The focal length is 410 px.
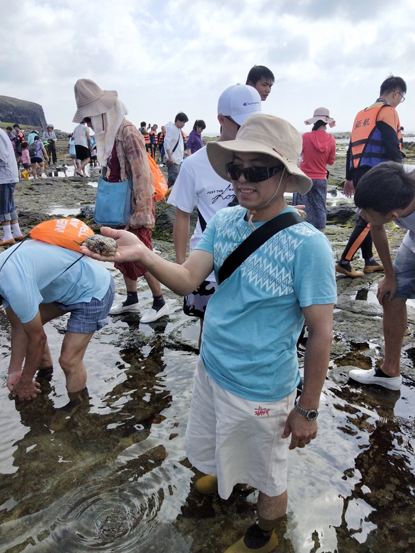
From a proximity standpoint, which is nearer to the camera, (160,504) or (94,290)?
(160,504)

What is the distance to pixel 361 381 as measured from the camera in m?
3.26

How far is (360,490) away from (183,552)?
3.53ft

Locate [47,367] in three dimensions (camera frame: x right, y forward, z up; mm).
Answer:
(-1362, 3473, -772)

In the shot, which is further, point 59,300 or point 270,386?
point 59,300

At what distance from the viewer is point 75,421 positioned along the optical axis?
2947 millimetres

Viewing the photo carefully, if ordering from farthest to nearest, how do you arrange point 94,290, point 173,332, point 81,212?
point 81,212 → point 173,332 → point 94,290

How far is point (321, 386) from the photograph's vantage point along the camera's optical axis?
5.46ft

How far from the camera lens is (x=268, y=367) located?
1.70m

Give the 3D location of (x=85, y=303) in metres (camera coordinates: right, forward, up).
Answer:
(-0.87, 2.90, -0.19)

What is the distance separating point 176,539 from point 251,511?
0.43m

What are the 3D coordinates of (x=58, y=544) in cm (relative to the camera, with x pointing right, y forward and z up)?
(-75, 206, -135)

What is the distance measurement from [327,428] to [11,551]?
2008 millimetres

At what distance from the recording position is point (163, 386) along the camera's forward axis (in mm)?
3342

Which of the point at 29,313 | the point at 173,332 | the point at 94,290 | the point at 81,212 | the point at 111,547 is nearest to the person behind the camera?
the point at 111,547

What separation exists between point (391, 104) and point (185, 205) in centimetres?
332

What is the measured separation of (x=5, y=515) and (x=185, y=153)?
11596 millimetres

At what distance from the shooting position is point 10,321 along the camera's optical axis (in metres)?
2.90

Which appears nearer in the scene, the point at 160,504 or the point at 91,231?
the point at 160,504

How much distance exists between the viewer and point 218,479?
6.01 feet

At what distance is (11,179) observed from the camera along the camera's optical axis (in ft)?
21.7

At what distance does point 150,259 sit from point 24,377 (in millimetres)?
1625

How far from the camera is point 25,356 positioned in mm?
2789
